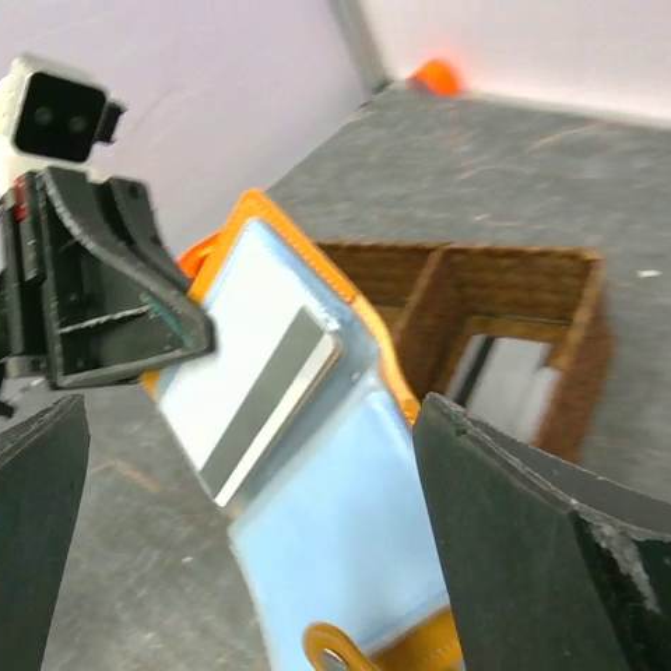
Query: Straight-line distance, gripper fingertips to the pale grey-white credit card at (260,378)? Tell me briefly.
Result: About 5.9 cm from the pale grey-white credit card at (260,378).
